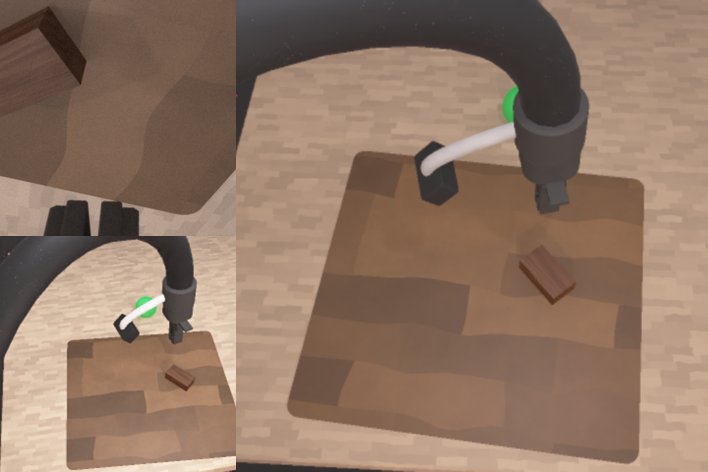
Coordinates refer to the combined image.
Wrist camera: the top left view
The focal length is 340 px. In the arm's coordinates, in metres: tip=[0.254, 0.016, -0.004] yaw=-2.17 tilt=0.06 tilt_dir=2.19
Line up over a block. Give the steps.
Block: pixel (15, 67)
Where the gripper would land: (115, 68)
Offset right in the image ≈ -0.042 m
Offset up in the image ≈ 0.012 m
Image right, in the arm's axes = (cos(yaw), sin(yaw)) = (cos(-2.17), sin(-2.17)) = (-0.564, -0.826)
Image up, in the arm's axes = (-sin(yaw), cos(yaw)) = (0.826, -0.564)
Move = offset right * image right + offset up * image up = -0.042 * (-0.564, -0.826) + 0.012 * (0.826, -0.564) = (0.034, 0.028) m
New position = tip + move = (0.254, 0.016) + (0.034, 0.028) = (0.288, 0.044) m
Distance to move = sqrt(0.034^2 + 0.028^2) = 0.044 m
Lined up before the move (within 0.02 m)? 0.044 >= 0.02, so no
